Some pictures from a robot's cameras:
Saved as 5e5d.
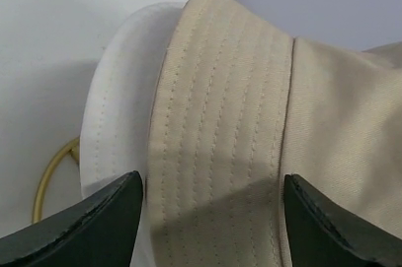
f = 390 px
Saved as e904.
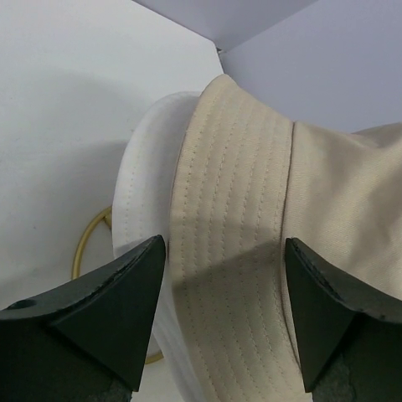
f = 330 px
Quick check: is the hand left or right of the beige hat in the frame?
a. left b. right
a

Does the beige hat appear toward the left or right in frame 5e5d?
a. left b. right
b

